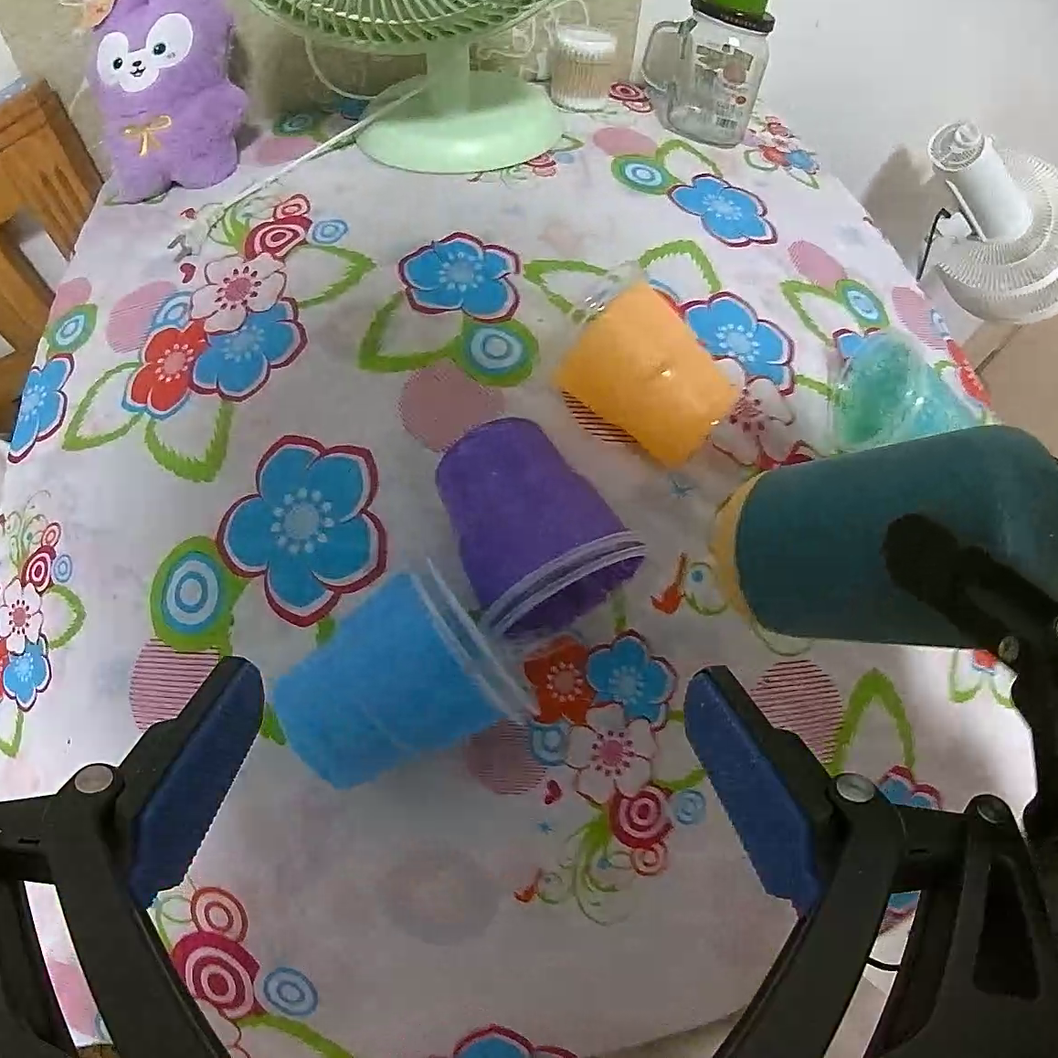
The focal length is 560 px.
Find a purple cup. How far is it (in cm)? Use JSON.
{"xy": [529, 524], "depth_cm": 19.4}
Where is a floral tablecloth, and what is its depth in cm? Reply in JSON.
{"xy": [319, 310], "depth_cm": 31.8}
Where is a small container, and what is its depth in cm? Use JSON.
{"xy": [584, 68], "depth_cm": 37.6}
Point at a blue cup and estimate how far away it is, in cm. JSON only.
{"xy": [383, 684], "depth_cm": 17.6}
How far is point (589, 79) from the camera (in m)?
0.388
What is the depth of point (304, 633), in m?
0.244
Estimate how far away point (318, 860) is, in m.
0.203
